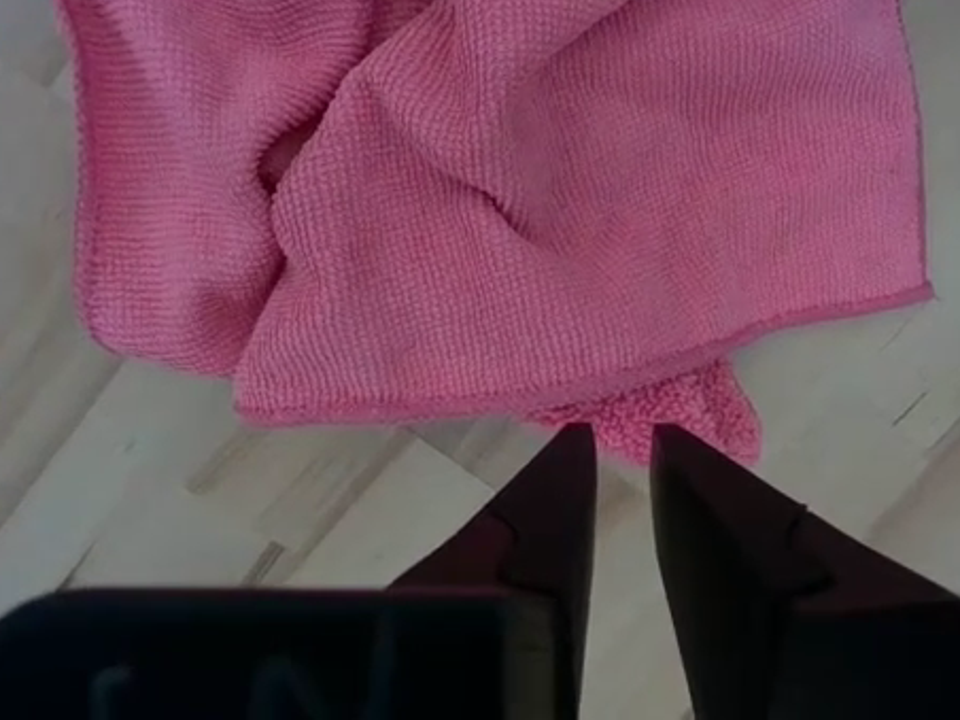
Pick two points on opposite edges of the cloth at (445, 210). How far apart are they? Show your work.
True size ≈ 21.0 cm
Opposite edges: (79, 210), (922, 210)
Apparent size = 922 - 79 = 843 px
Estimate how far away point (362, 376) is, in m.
0.155
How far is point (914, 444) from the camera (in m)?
0.214
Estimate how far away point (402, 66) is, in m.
0.144
